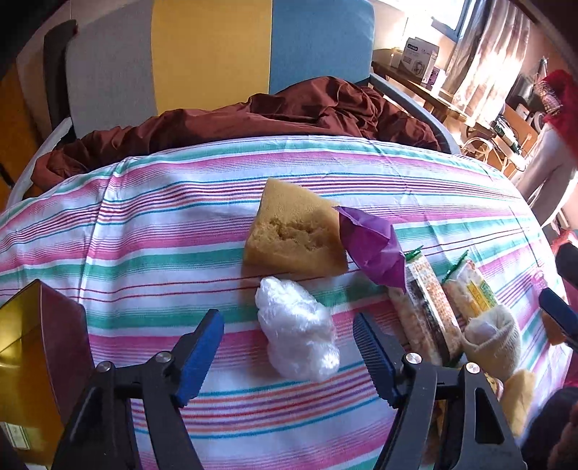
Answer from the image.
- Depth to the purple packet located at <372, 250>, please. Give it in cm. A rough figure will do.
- about 13cm
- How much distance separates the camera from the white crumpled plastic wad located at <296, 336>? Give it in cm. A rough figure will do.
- about 11cm
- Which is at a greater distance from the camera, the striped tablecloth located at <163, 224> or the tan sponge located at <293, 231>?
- the striped tablecloth
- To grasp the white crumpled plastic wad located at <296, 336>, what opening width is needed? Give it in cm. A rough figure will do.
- about 4cm
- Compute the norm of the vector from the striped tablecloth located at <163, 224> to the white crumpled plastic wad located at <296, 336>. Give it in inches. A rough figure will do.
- about 6in
